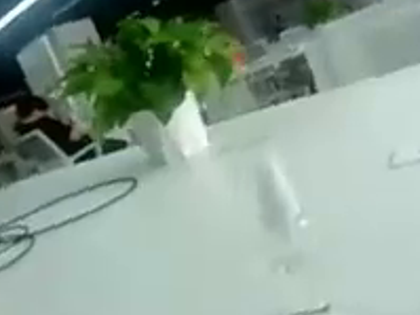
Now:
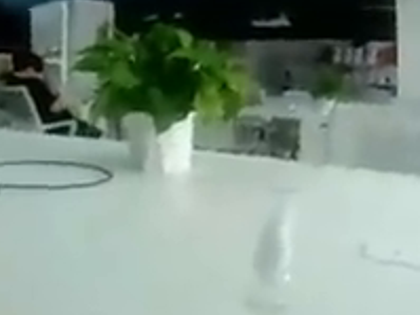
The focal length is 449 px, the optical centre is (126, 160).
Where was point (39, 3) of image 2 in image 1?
[21, 47]
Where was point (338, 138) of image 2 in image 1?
[339, 57]
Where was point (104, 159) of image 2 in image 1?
[129, 168]
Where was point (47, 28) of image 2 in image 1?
[38, 67]
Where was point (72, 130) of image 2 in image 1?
[98, 151]
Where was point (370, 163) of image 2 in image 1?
[379, 68]
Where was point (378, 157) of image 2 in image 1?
[384, 59]
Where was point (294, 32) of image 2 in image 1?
out of view
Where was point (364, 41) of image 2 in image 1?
out of view
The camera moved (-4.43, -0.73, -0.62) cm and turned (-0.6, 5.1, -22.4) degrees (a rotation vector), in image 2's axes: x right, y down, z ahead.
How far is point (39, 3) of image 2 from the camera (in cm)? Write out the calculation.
Same point in image 1: (21, 47)
Lens distortion: too large to triangulate
Estimated depth ≈ 549.0 cm
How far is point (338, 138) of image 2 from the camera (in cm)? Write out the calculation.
Same point in image 1: (339, 57)
Lens distortion: too large to triangulate
Estimated depth ≈ 114.3 cm
